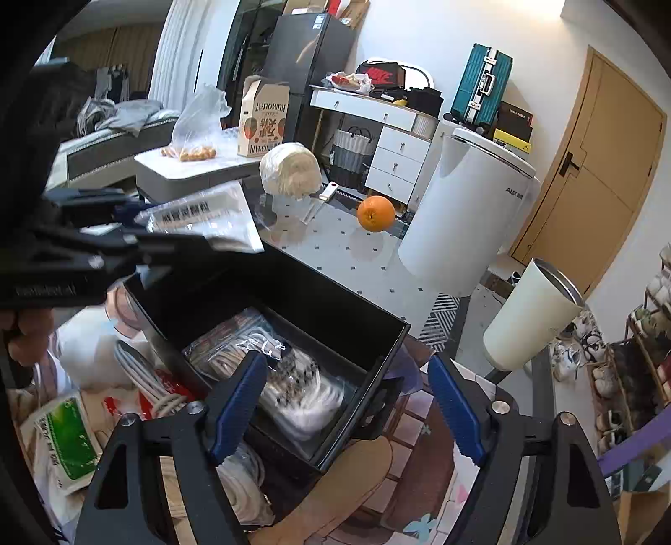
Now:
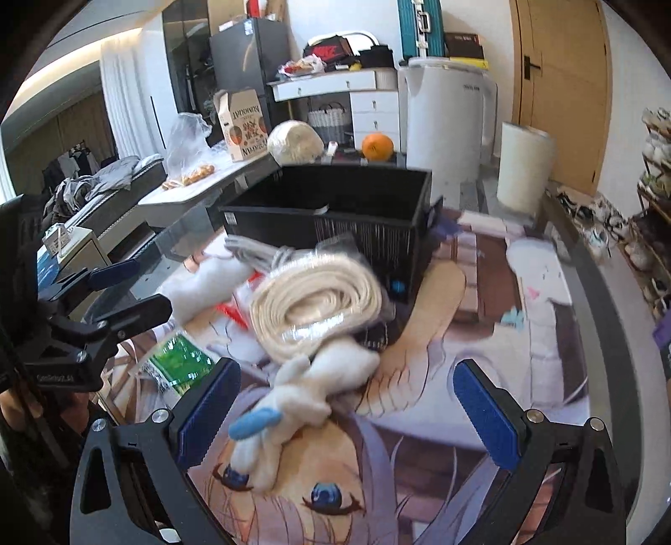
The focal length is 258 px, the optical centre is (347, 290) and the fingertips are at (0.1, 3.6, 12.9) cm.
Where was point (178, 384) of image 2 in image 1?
[66, 464]
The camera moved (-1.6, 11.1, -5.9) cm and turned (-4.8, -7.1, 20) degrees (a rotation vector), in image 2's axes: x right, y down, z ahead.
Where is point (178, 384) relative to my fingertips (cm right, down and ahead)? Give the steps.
Same point in image 1: (66, 464)
Lens distortion: too large to triangulate
Depth by eye: about 15.2 cm
Right of the camera: about -12.7 cm
Down from the camera: about 7.0 cm
Offset = (right, down, depth) - fingertips = (-12.7, 7.0, 15.2) - (0.1, 3.6, 12.9) = (-12.8, 3.4, 2.3) cm
Between the fingers? no
